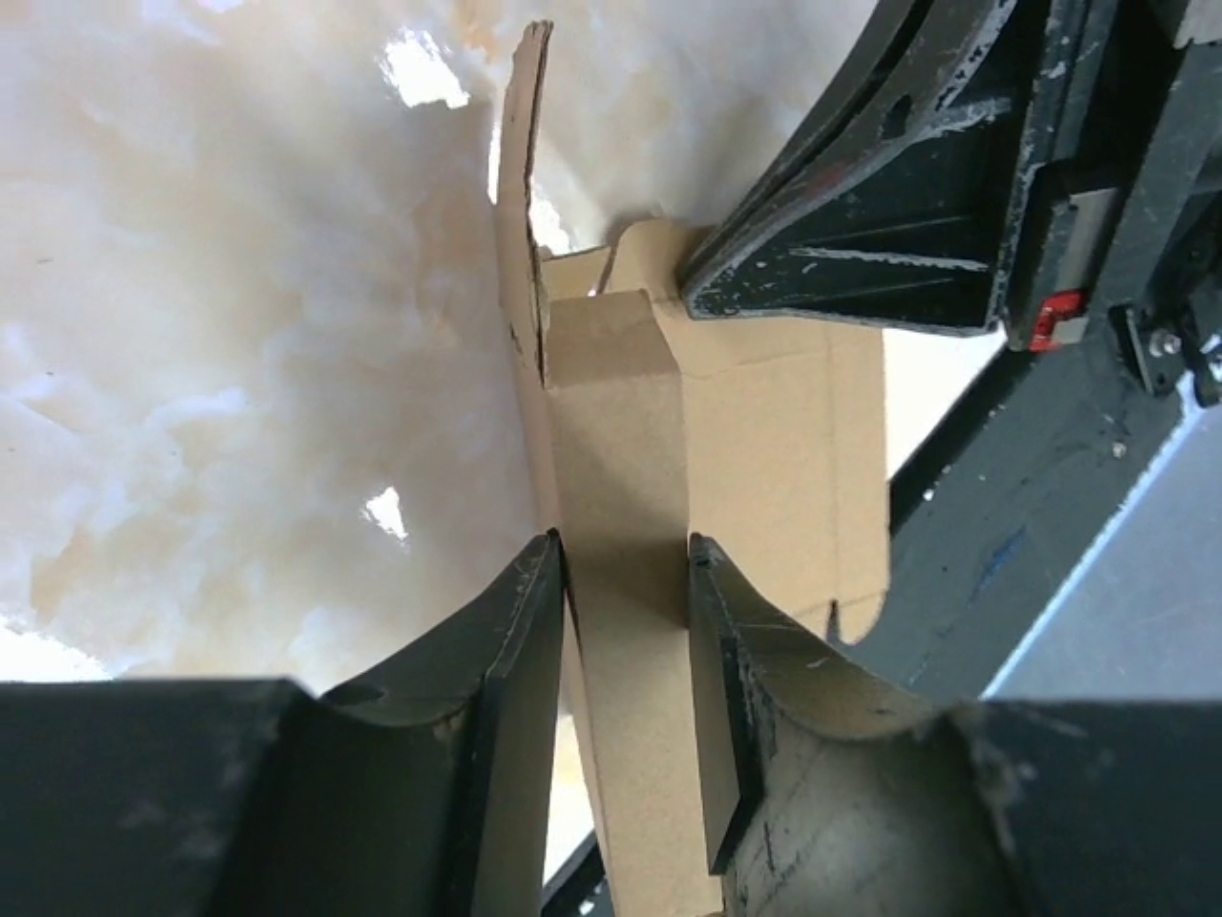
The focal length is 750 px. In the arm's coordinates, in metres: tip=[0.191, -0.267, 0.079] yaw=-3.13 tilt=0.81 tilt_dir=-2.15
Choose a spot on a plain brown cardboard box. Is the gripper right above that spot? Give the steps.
Plain brown cardboard box: at (732, 430)
Spot straight below the gripper: (625, 555)
Offset right in the picture ≈ 0.077 m
Offset up in the picture ≈ 0.007 m
Picture right, in the arm's axes = (cos(yaw), sin(yaw)) = (cos(-3.13), sin(-3.13)) = (-1.000, -0.012)
Picture up, in the arm's axes = (-sin(yaw), cos(yaw)) = (0.012, -1.000)
Move = offset right * picture right + offset up * picture up = 0.077 * (-1.000, -0.012) + 0.007 * (0.012, -1.000) = (-0.077, -0.008) m
New position = tip + move = (0.191, -0.267) + (-0.077, -0.008) = (0.114, -0.275) m
Length of the move = sqrt((-0.077)^2 + (-0.008)^2) = 0.077 m
Lined up (within 0.02 m)? 0.077 >= 0.02, so no
